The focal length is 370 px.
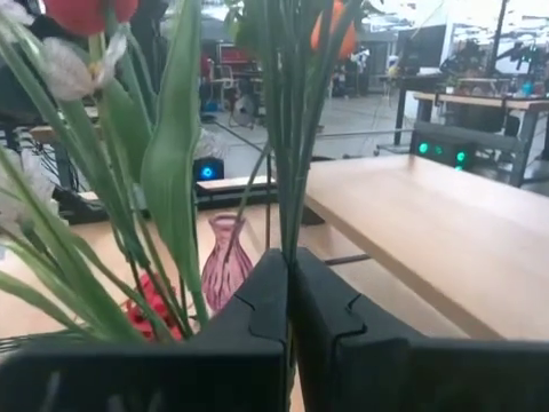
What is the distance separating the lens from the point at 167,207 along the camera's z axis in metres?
0.143

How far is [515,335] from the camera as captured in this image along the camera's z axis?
0.168 m

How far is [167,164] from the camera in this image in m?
0.140

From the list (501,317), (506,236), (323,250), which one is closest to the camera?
(501,317)

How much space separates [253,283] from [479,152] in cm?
385.5

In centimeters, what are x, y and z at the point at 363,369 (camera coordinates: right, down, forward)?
(1.3, 2.3, 5.4)

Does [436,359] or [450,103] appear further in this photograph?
[450,103]

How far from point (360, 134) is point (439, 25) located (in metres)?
1.278

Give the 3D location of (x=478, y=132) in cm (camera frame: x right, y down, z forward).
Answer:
(182.0, -66.1, 342.2)

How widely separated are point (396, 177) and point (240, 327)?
370 mm

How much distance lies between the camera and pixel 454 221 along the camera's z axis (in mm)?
290

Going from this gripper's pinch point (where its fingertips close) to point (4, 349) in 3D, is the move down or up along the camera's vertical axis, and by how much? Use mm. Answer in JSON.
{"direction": "down", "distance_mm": 121}

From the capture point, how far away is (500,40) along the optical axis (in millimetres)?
3416

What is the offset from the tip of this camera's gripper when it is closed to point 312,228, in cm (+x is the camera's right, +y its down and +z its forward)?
(6.0, 2.0, 52.8)

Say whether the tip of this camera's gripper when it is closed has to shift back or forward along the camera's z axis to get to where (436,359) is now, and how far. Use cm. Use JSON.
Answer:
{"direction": "back", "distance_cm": 7.3}

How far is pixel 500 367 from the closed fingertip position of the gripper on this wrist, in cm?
7.7

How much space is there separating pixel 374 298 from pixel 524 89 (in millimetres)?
3739

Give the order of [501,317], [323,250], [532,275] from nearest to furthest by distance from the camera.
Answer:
[501,317], [532,275], [323,250]

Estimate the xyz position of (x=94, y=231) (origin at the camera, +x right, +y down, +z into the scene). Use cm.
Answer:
(-30.1, 4.3, 60.0)

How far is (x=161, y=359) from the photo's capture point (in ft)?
0.107

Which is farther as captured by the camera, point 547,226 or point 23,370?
point 547,226

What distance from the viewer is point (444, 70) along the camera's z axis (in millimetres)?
3700

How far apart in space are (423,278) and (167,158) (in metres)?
0.160

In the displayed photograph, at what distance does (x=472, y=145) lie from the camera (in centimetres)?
341.4

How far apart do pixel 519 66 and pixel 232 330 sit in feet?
13.536

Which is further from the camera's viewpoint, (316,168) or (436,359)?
(316,168)

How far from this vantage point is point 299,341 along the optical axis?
0.087 metres
